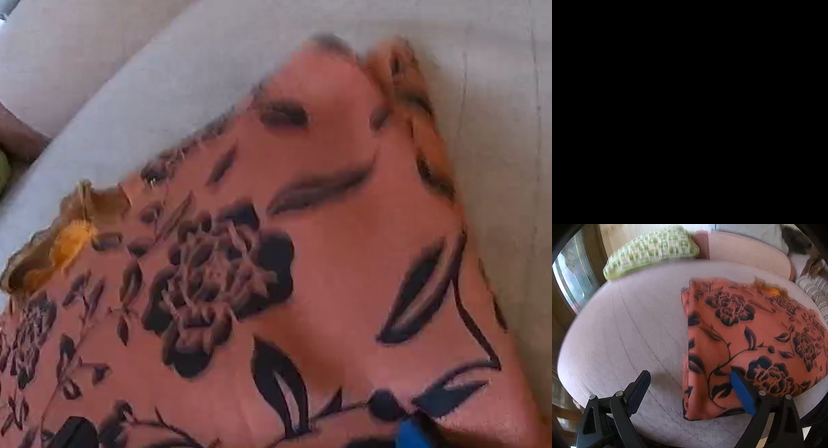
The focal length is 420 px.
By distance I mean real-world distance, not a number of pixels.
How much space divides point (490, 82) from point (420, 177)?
0.08 meters

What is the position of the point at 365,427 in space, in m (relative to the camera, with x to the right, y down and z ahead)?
(0.025, 0.055, 0.104)

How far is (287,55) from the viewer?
0.28 meters

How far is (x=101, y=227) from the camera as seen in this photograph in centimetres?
26.5

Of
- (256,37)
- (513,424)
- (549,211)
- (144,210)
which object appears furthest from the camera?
(256,37)

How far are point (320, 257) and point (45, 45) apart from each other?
2.059 feet

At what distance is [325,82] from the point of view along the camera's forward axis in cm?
18.8

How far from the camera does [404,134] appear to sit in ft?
0.49

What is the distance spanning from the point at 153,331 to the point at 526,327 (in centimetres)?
14.5

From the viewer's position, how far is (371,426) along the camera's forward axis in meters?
0.10

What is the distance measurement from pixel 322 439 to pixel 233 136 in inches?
5.87

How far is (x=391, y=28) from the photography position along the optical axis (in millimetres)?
225

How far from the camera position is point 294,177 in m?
0.17

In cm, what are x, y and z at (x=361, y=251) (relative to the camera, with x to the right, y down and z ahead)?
(2.7, 0.8, 13.1)

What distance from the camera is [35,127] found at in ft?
1.95

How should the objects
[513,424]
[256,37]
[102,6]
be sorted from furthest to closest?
[102,6] > [256,37] > [513,424]

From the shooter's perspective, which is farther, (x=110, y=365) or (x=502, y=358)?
(x=110, y=365)

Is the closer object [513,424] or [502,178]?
[513,424]

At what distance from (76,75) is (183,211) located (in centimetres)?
49.1

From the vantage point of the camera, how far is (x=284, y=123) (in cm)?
19.1

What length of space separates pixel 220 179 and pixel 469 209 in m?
0.11

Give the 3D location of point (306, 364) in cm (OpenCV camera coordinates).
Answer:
(1.0, 4.3, 12.3)

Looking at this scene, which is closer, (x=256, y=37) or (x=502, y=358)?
(x=502, y=358)
